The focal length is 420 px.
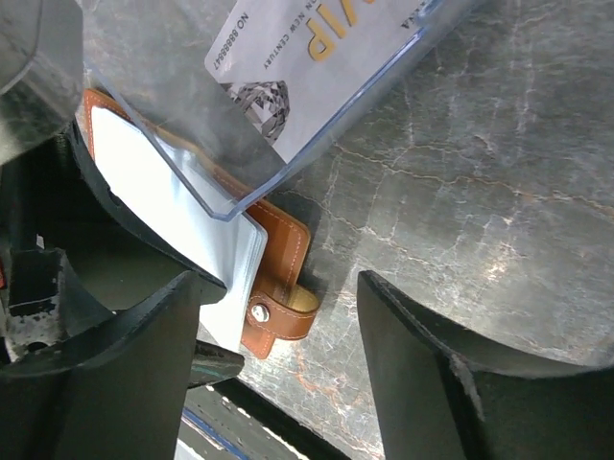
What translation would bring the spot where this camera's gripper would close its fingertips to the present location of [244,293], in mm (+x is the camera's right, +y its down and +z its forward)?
(-20, 13, 51)

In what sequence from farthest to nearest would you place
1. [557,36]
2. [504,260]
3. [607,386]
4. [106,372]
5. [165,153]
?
[165,153] > [504,260] > [557,36] > [106,372] > [607,386]

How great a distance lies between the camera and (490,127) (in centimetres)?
13.9

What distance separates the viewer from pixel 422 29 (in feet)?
0.388

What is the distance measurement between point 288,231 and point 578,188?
4.23 inches

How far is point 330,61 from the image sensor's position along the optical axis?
13.3 cm

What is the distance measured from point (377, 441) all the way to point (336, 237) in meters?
0.133

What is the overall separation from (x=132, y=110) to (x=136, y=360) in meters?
0.176

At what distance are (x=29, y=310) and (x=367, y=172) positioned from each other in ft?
0.410

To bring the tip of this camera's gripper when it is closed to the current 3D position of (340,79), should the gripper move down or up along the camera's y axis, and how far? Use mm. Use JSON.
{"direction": "up", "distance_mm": 66}

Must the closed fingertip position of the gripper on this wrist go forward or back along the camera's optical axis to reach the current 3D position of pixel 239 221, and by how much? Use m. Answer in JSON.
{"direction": "forward", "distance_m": 0.041}

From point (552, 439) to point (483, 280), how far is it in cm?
12.0

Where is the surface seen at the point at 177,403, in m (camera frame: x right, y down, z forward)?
(-0.038, 0.050, 0.117)

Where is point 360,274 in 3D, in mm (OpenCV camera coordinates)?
(19, 17, 155)

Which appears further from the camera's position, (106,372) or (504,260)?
(504,260)

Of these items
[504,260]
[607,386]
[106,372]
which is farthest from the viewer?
[504,260]

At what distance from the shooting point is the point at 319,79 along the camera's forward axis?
0.451 feet

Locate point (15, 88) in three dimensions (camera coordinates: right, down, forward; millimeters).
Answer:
(-43, -21, 58)

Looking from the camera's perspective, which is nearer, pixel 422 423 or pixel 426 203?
pixel 422 423

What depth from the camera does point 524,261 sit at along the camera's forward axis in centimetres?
15.3

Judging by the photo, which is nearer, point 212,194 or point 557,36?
point 557,36

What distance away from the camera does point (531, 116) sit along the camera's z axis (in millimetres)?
131

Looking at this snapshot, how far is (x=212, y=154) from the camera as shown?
0.675ft

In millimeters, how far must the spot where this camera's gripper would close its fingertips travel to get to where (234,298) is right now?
66

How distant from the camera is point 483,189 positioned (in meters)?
0.149

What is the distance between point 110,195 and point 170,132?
77 mm

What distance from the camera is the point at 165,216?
9.19 inches
